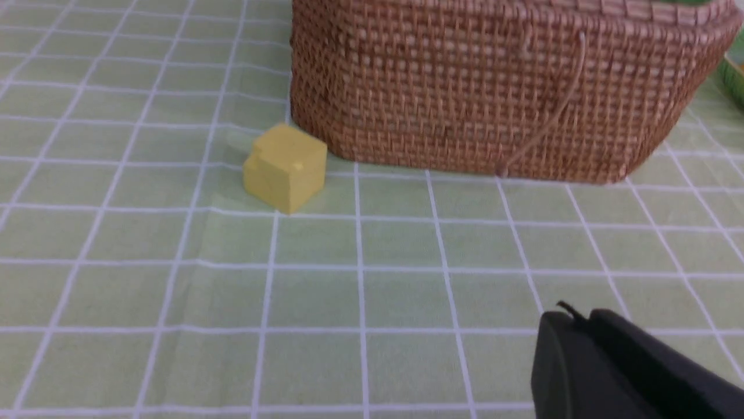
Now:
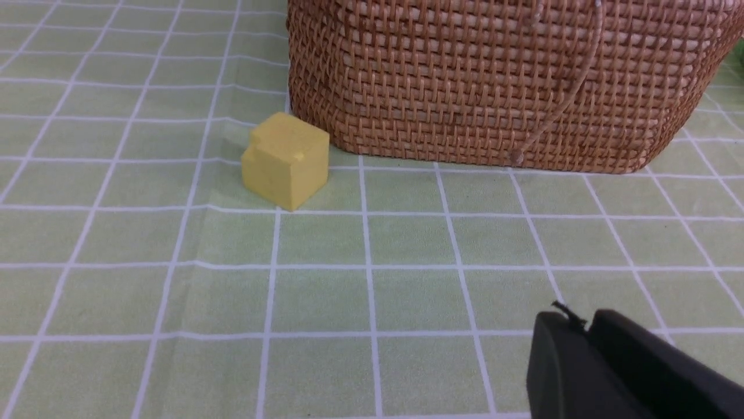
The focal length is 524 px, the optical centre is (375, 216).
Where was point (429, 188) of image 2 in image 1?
[420, 195]
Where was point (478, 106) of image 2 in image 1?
[468, 122]
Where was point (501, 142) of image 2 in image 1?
[489, 154]
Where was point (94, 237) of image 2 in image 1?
[103, 235]
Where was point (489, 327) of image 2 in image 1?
[470, 326]
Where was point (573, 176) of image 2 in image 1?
[557, 186]
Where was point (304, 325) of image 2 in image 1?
[298, 321]
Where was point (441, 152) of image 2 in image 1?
[432, 161]
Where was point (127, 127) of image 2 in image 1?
[134, 131]
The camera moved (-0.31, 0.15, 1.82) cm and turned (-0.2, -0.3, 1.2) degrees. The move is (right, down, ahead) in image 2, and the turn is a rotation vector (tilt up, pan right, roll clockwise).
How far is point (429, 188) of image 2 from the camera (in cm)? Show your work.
Same point in image 1: (420, 195)
Lens distortion: small
Without the rotation = (420, 195) rotated by (0.2, 0.3, -1.2) degrees = (422, 192)
Parallax in x = 422 − 429 = -7 px, too small to triangulate
Depth by eye ≈ 31.6 cm
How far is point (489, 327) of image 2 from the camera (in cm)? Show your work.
Same point in image 1: (470, 326)
Lens distortion: small
Without the rotation = (470, 326) rotated by (0.2, 0.3, -1.2) degrees = (475, 322)
Parallax in x = 475 − 489 = -14 px
Pixels from centre = 475 − 375 = 100 px
Depth = (focal length × move right − pixels from centre × move ahead) ÷ parallax = (524 × (-0.31) − 100 × 1.82) ÷ (-14) = (-162.44 − 182) ÷ (-14) = -344.44 ÷ (-14) = 24.6 cm
